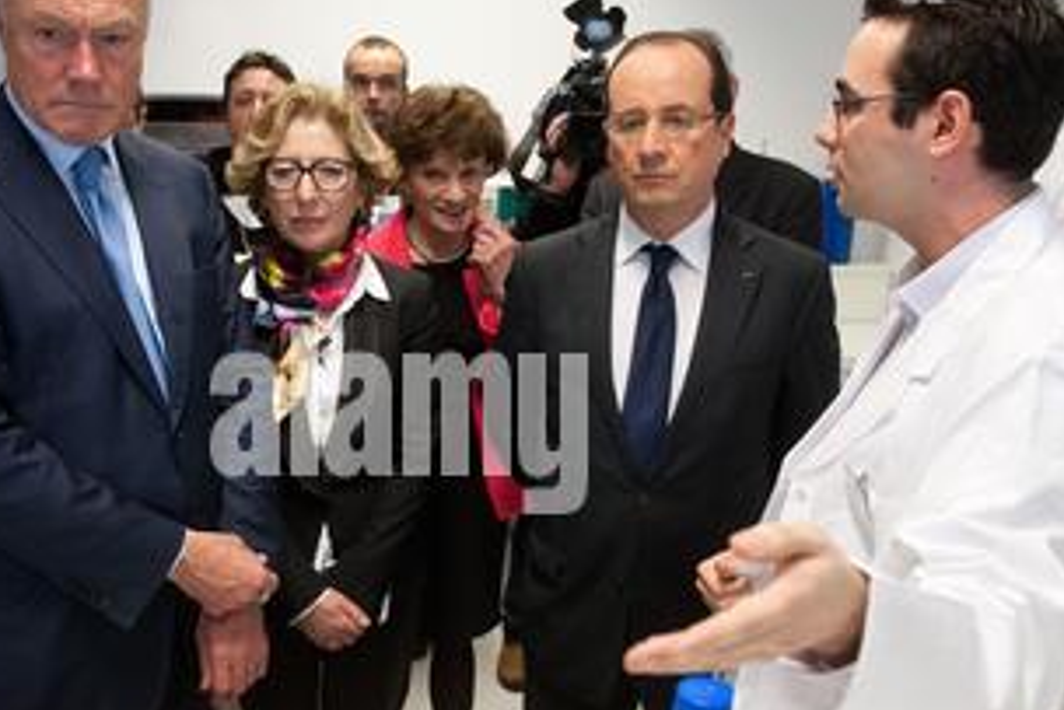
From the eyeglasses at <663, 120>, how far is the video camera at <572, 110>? 78.2 cm
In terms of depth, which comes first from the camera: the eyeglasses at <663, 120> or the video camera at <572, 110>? the eyeglasses
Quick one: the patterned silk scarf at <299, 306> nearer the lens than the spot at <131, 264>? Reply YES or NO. NO
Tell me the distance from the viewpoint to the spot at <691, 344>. 157.6 cm
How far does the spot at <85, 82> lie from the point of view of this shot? 133.9 cm
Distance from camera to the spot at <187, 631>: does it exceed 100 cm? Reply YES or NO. YES
